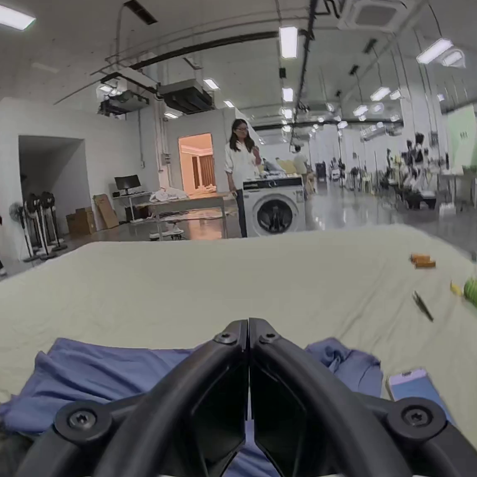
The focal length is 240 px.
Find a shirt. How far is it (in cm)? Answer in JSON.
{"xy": [239, 163], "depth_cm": 278.6}
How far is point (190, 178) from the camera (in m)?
7.599
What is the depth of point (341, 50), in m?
6.729
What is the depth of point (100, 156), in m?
5.303
